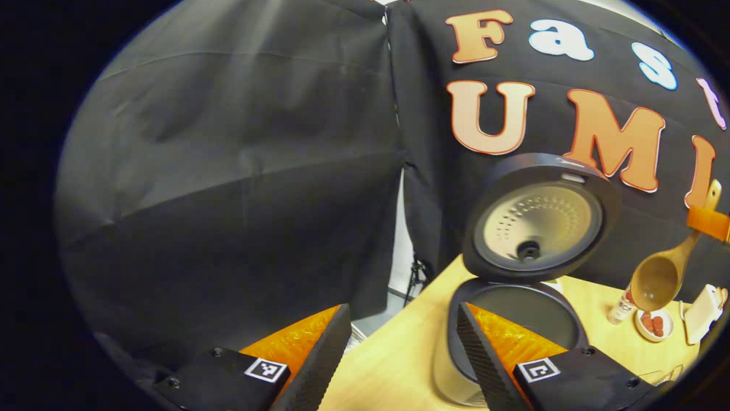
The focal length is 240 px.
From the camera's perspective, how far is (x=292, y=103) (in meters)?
0.589

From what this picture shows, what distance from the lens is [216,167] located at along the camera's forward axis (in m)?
0.452

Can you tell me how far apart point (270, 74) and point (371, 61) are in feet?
1.615

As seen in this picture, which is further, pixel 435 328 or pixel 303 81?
pixel 303 81

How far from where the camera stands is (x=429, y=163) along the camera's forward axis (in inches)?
39.41

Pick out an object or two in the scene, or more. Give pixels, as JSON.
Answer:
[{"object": "counter", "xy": [393, 394]}]

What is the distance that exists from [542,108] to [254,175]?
86.6 centimetres

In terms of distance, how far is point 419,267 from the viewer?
1.227 metres

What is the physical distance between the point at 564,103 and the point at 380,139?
70.6 centimetres

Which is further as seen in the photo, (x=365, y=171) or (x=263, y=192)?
(x=365, y=171)

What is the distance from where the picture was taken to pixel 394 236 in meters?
1.212

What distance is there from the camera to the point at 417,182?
1.057 metres

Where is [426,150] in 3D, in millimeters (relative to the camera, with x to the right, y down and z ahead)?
(270, -280, 985)

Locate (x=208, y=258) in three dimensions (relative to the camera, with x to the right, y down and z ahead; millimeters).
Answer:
(-390, 138, 465)

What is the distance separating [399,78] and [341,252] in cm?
89.8

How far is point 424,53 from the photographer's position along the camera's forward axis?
821 mm

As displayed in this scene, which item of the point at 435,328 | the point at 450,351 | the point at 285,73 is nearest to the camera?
the point at 450,351

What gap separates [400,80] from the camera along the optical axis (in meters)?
0.912
